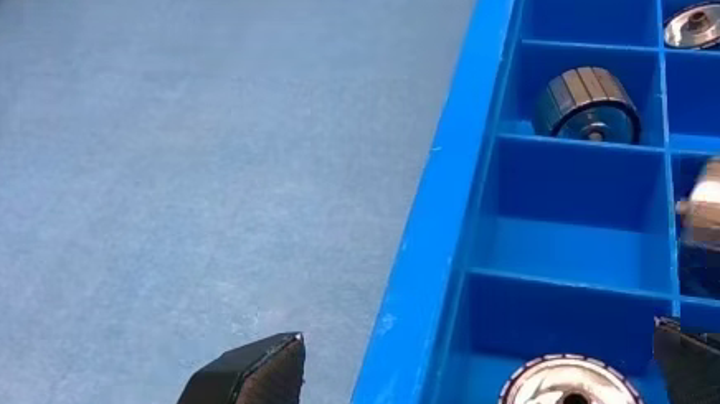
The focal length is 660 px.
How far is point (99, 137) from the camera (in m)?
0.29
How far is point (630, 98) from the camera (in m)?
0.22
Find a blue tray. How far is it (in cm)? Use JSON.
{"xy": [539, 246], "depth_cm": 22.6}
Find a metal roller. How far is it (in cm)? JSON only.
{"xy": [583, 104], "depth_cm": 21.9}
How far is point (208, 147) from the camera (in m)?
0.28
